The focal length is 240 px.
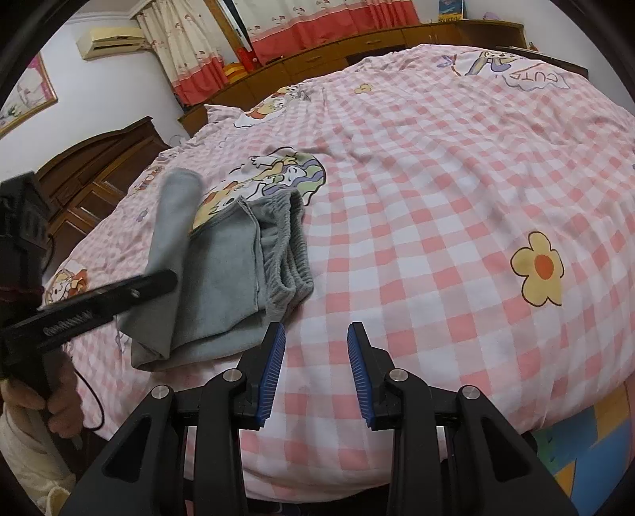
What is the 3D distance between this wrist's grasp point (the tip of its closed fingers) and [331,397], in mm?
42

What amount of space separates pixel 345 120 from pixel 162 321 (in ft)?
1.377

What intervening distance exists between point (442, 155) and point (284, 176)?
0.216 metres

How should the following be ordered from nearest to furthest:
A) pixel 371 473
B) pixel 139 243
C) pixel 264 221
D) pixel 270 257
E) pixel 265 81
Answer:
pixel 371 473 → pixel 270 257 → pixel 264 221 → pixel 139 243 → pixel 265 81

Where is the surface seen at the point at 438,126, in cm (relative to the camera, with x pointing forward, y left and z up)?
(26.7, -16.8, 19.4)

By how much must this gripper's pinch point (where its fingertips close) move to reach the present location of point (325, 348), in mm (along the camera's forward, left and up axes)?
(21, -4, -16)

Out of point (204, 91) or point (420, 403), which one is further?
point (204, 91)

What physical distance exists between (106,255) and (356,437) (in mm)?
786

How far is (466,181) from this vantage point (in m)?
0.178

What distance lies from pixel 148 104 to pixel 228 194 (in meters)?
2.203

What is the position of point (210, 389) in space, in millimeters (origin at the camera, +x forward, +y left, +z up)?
(68, 35, -40)

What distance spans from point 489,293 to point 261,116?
80.3cm

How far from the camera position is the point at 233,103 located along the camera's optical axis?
1810mm

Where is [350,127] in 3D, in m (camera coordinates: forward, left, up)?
(0.333, -0.051, 0.216)

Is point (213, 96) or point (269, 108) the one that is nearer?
point (269, 108)

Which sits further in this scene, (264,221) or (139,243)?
(139,243)

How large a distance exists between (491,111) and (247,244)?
0.392 meters

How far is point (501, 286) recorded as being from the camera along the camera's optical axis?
11.7cm

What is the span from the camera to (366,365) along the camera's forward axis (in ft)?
0.280

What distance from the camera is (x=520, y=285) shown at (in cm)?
11.0

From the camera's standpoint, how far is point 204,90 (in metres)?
1.723

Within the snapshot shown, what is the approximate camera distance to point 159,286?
6.32 inches

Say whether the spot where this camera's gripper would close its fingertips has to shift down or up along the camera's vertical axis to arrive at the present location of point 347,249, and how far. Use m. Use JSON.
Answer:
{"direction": "up", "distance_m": 0.051}

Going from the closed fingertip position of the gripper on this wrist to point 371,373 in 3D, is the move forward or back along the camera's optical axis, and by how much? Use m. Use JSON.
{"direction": "back", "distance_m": 0.049}

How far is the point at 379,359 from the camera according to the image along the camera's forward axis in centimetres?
8.9

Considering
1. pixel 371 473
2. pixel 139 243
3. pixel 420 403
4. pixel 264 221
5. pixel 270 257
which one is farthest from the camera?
pixel 139 243

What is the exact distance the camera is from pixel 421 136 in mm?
261
